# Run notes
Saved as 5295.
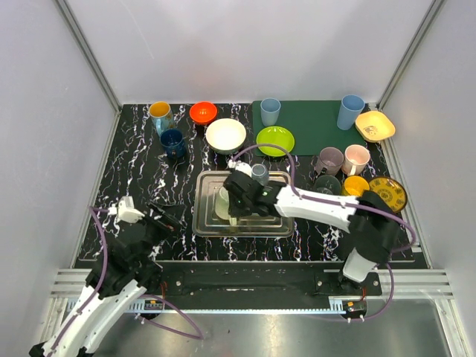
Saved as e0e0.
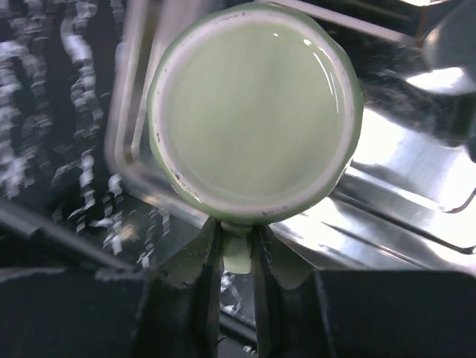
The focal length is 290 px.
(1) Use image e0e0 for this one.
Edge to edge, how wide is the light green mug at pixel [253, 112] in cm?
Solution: Approximately 7.7 cm.
